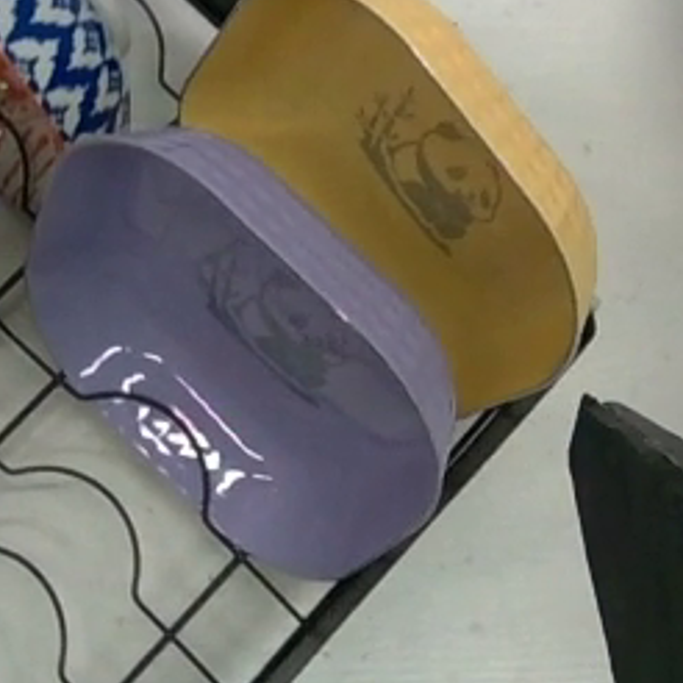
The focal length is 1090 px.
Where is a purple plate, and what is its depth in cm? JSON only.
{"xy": [190, 287], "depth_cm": 34.2}
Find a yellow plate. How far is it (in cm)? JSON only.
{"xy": [345, 79], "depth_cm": 33.2}
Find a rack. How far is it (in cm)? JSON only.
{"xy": [140, 659], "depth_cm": 38.3}
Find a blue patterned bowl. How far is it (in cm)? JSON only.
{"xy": [4, 23], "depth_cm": 31.3}
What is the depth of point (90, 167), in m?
0.306
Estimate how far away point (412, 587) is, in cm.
40.6
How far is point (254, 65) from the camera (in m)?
0.346
